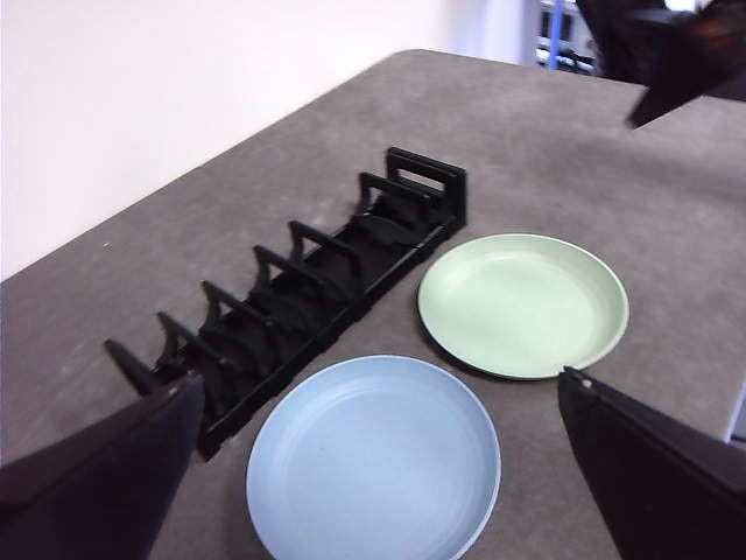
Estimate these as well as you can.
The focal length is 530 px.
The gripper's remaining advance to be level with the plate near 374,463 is 0.240 m.
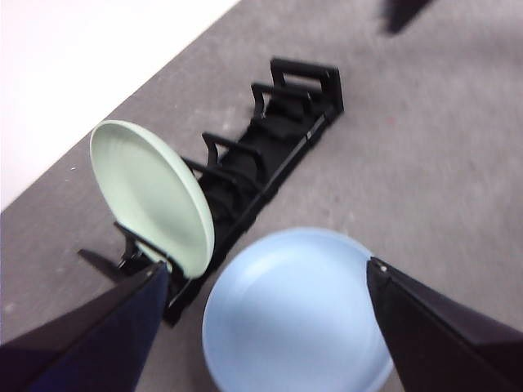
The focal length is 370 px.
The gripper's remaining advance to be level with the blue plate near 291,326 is 0.197 m.
